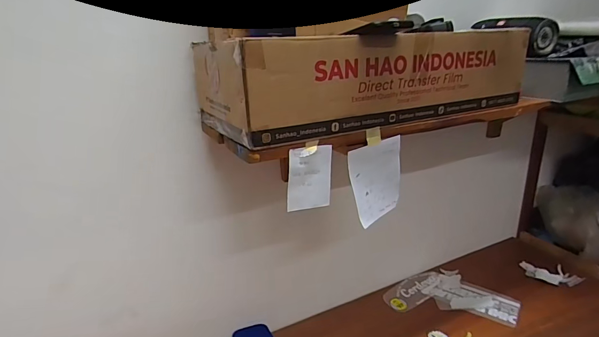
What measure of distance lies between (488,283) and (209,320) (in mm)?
931

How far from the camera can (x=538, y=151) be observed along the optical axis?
54.62 inches

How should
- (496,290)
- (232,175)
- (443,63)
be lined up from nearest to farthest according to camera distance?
(443,63), (232,175), (496,290)

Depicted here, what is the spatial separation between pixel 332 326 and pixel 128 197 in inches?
25.85

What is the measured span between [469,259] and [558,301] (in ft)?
0.957

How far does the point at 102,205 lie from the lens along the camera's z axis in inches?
35.52

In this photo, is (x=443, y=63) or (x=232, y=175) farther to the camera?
(x=232, y=175)

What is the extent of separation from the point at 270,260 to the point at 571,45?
93.3 centimetres

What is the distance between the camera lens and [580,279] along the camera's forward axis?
123.0 cm

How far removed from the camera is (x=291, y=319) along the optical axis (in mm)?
1079

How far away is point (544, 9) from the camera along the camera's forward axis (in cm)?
103.6

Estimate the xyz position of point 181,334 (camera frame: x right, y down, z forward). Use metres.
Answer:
(-0.317, 0.443, 0.986)

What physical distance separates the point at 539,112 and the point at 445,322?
82.2 centimetres

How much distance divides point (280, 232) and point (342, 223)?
0.596 feet

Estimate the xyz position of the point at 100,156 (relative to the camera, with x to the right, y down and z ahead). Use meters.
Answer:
(-0.465, -0.028, 0.863)

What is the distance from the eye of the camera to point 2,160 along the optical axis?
76.4 centimetres

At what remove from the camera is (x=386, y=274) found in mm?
1437

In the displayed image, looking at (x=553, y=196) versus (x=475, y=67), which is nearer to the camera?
(x=475, y=67)

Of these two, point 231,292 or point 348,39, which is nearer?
point 348,39

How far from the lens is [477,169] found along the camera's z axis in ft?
4.548

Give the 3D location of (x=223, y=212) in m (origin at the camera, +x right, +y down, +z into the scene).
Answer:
(-0.208, 0.120, 1.013)

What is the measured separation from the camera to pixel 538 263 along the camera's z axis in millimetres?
1329

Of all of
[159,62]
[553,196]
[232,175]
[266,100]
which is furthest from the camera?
[553,196]
